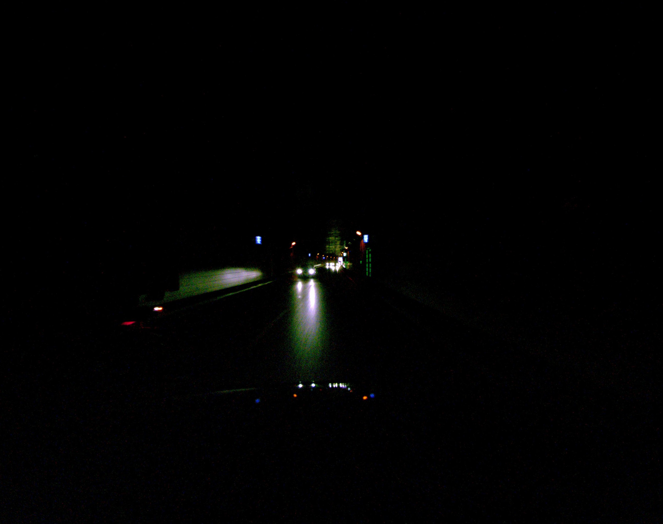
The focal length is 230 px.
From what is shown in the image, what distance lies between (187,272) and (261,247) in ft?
32.5

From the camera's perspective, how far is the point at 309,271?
24064 millimetres

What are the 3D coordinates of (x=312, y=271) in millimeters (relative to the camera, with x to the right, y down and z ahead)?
(-2116, 688, 24401)

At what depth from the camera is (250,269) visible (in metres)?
17.0

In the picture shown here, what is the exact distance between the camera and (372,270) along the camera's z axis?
57.1ft

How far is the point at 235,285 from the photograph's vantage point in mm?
14448

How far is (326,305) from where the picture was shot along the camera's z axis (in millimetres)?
9033

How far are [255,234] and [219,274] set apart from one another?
6076 mm

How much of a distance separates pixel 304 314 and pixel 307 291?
241 inches

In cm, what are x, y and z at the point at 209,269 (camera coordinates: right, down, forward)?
(-604, 25, 1143)

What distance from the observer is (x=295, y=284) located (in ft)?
59.0

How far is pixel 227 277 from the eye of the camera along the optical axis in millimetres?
13366

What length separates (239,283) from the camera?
593 inches

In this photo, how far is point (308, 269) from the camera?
961 inches

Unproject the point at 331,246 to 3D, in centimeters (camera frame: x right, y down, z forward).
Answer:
(-29, -355, 4547)
